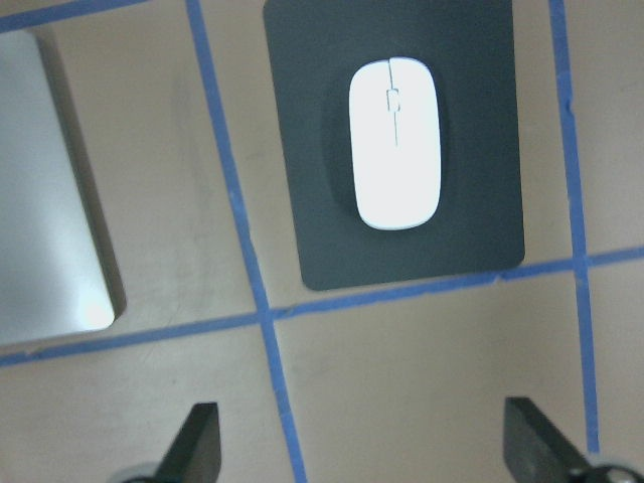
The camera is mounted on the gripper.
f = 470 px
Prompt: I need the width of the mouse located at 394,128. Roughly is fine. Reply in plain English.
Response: Close to 2 inches.

